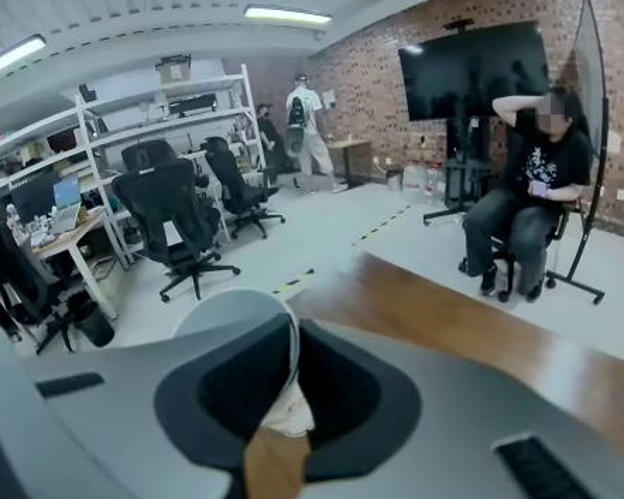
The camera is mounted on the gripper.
point (432,274) depth value ... 1.4 m.
depth offset point (324,153) relative to point (137,96) ... 1.3 m.
viewer distance to point (387,96) ... 2.4 m.
